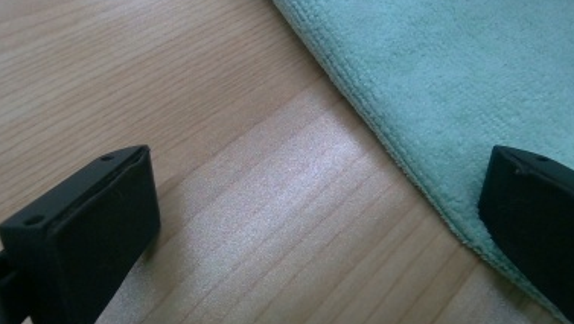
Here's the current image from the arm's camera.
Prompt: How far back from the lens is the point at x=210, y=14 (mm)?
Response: 129 mm.

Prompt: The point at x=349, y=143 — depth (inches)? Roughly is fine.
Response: 4 in.

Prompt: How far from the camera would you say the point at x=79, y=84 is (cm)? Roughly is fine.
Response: 12 cm.

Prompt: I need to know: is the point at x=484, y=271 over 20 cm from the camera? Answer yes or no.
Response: No.

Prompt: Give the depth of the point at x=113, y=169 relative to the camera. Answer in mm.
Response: 70 mm.

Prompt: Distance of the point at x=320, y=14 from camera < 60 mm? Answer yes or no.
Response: No.

